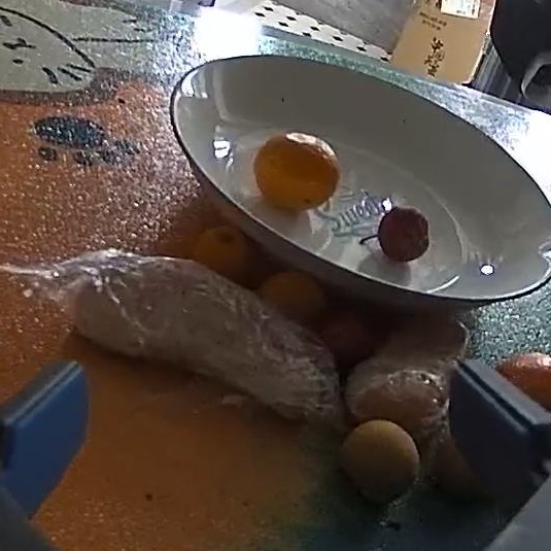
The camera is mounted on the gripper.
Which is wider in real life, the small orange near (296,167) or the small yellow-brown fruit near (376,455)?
The small orange.
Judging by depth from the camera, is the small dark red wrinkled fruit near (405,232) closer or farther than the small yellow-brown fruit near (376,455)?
Farther.
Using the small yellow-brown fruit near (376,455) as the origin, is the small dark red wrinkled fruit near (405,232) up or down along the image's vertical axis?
Up.
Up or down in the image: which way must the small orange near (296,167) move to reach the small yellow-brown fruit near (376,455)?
Down.
